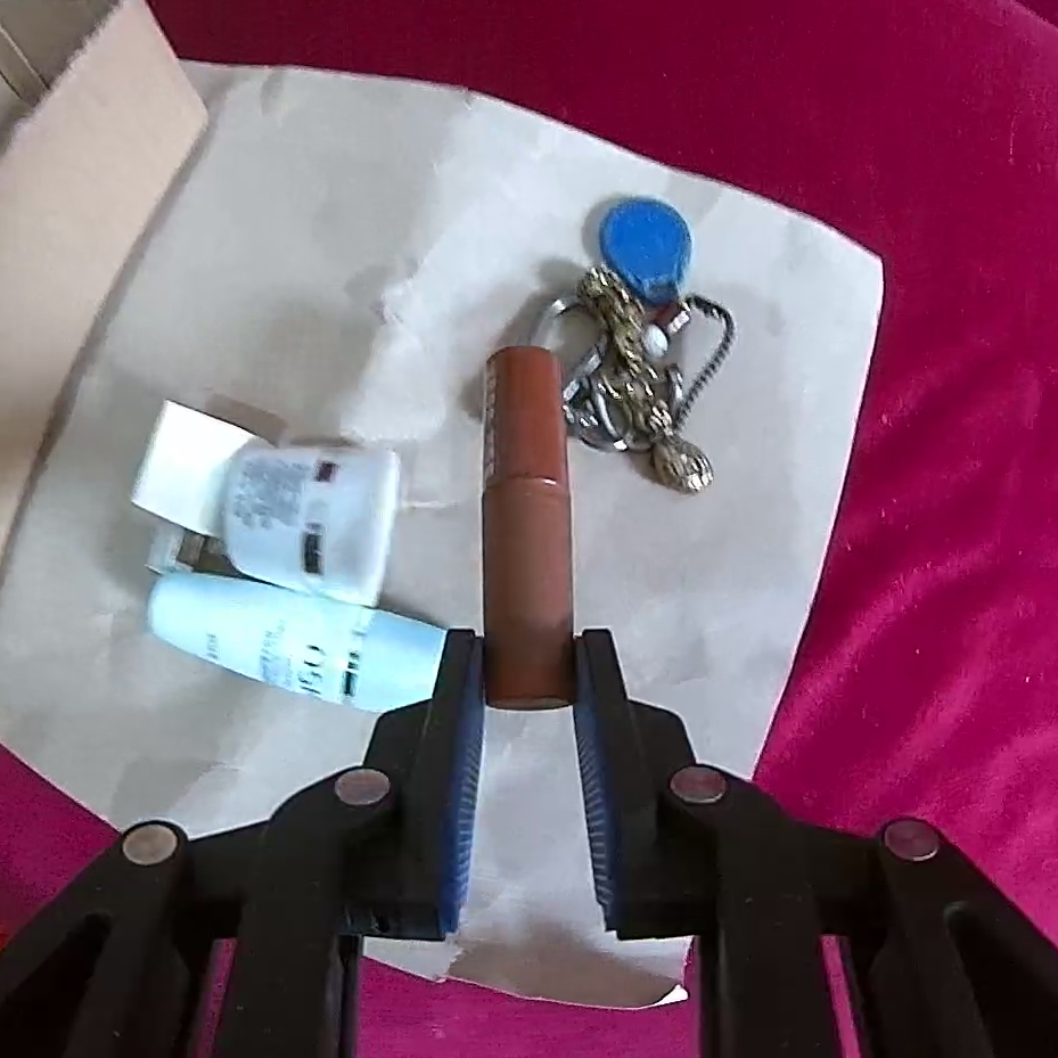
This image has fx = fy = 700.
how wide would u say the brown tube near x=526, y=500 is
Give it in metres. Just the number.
0.016
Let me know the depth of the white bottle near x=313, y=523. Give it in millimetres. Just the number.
155
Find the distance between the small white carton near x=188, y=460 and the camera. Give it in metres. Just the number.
0.167
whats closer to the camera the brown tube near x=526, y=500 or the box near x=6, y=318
brown tube
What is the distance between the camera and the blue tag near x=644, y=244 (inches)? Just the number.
7.7
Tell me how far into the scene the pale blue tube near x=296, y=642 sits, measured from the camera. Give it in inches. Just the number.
6.3
